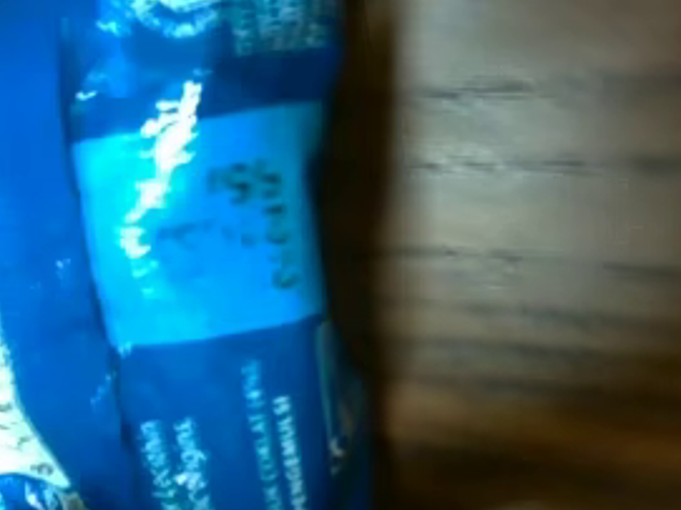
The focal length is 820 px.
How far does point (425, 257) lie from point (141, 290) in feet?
0.116

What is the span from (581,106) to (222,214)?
0.038 meters

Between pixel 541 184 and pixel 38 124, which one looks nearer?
pixel 38 124

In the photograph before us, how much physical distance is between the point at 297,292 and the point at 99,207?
0.018m

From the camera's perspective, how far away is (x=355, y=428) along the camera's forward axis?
0.255 ft

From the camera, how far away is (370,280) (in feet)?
0.301

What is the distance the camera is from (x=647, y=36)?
0.079 m

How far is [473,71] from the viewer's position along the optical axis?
0.274 feet

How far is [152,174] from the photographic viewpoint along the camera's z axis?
0.203 ft

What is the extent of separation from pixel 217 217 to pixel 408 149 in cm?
3.0

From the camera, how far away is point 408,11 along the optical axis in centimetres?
8.4

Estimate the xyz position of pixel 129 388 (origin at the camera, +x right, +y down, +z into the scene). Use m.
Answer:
(-0.018, 0.011, 0.066)

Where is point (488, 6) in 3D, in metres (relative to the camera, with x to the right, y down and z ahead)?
(0.014, -0.024, 0.082)

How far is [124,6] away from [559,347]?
5.5 cm

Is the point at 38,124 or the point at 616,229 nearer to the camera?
the point at 38,124

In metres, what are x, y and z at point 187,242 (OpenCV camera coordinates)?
(-0.012, -0.001, 0.063)

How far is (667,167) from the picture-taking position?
8.1 cm

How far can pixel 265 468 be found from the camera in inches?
2.71

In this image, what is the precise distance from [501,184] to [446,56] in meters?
0.014

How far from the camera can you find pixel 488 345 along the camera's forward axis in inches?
3.53
